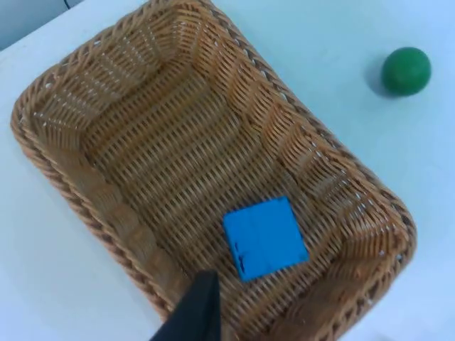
<question>Using a camera-centered coordinate system with x right, y up, z backward, where is the green ball, in meters?</question>
<answer>[0.154, 0.095, -0.383]</answer>
